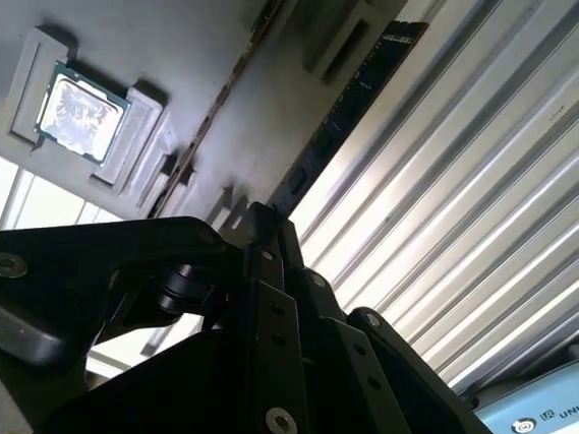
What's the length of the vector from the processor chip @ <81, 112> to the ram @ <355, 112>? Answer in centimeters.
Approximately 13.0 cm

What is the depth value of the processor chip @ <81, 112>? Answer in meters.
Approximately 0.191 m

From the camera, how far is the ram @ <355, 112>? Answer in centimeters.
Approximately 13.4 cm

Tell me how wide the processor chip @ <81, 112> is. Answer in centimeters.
Approximately 3.7 cm

